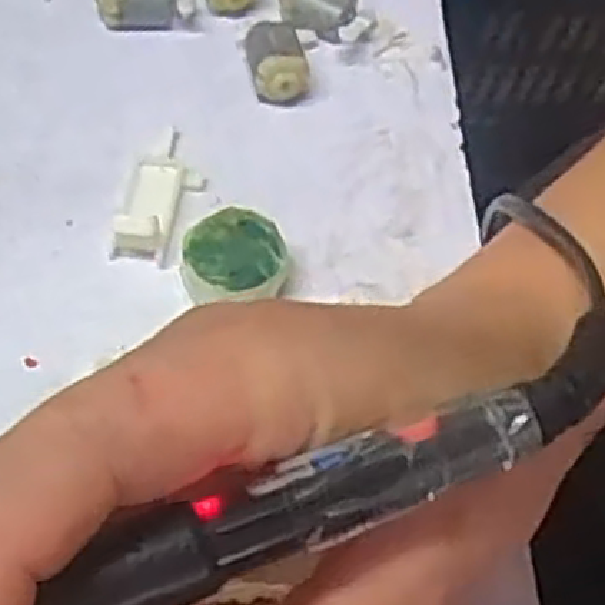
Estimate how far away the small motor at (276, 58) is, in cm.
37.7
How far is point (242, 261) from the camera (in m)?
0.324
